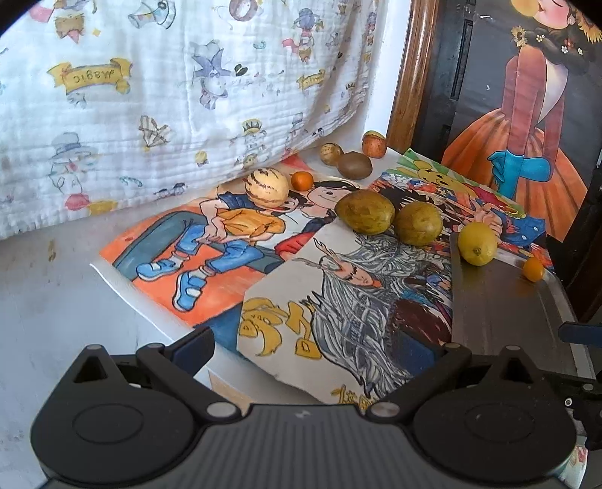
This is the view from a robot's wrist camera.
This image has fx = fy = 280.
Told to pick the object farther right in the photo, which should the robot choose: the striped pale melon or the reddish fruit at (374, 145)?
the reddish fruit

If a robot asked for the item further right, in the camera's view, chose wrongly, which did it take, the striped pale melon or the reddish fruit at (374, 145)?
the striped pale melon

Suppose the arm on whichever side of the frame is closer handles the yellow lemon. Is that the right-side arm?
yes

Two claims: the small orange fruit at (533, 269) is to the left of the kiwi, or the small orange fruit at (533, 269) is to the right of the kiwi, from the camera's view. Which direction appears in the false claim: right or left?
left

If a box is put right beside the yellow lemon on its left-hand side in the picture, is it horizontally closer to the small tangerine at (302, 181) than the yellow lemon is?
yes

Which horizontal direction in the camera image points from the small orange fruit at (533, 269) toward the kiwi: right or left?
left

